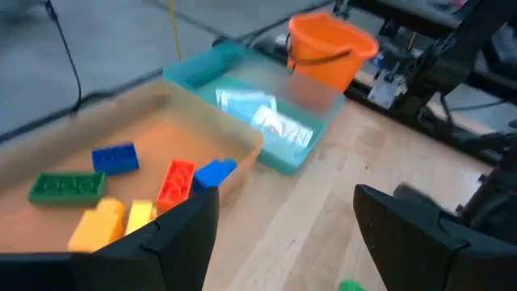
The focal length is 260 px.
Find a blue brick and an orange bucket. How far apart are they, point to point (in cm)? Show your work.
Blue brick: at (115, 158), depth ≈ 31.3 cm
Orange bucket: at (320, 49), depth ≈ 42.7 cm
Difference in the image plane ≈ 32.3 cm
Depth difference = 42.7 − 31.3 = 11.4 cm
Total distance = √(difference in the image plane² + depth difference²) = √(32.3² + 11.4²) = 34.3 cm
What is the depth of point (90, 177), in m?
0.284
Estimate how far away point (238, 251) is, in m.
0.284
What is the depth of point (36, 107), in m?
1.489
